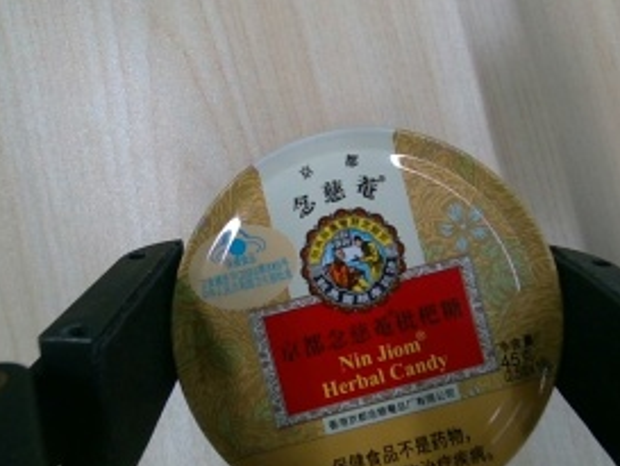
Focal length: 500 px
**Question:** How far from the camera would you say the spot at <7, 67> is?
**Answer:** 13.0 cm

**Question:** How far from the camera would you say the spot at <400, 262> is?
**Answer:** 7.6 cm

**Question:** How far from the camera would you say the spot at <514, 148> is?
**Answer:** 12.9 cm

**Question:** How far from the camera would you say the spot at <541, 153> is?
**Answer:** 12.9 cm

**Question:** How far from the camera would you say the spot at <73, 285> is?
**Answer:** 12.8 cm

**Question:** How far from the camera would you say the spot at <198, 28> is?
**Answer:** 13.0 cm

